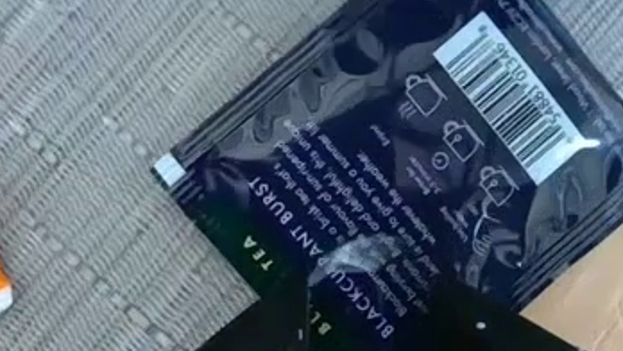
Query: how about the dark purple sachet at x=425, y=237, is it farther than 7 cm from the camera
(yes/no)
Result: yes
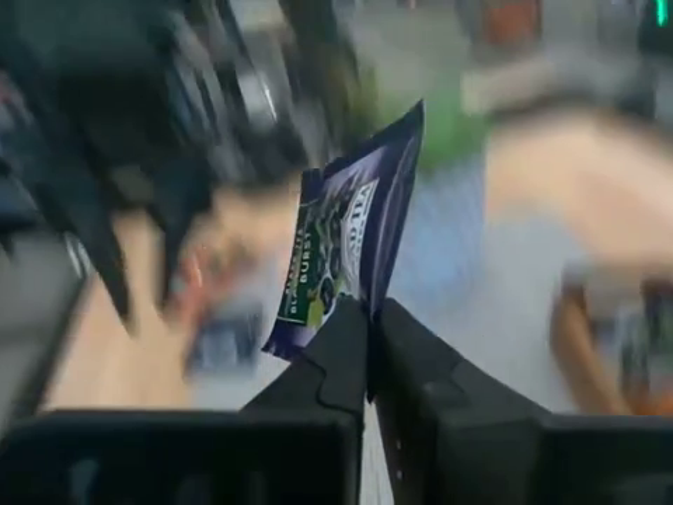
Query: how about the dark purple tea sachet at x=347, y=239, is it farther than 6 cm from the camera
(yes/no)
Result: yes
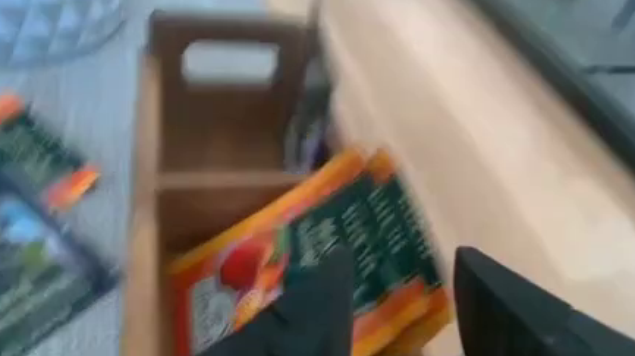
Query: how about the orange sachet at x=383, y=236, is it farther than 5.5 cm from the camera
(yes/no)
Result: yes
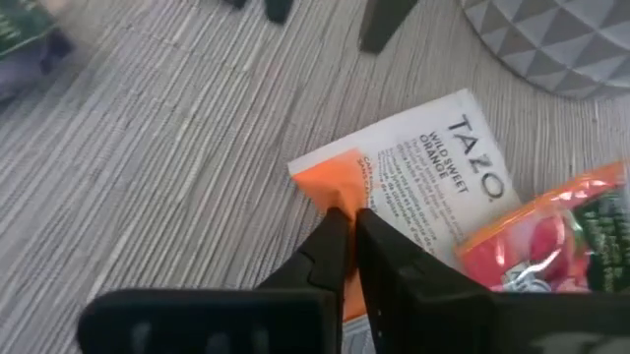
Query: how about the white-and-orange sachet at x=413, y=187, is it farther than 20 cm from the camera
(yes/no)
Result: no
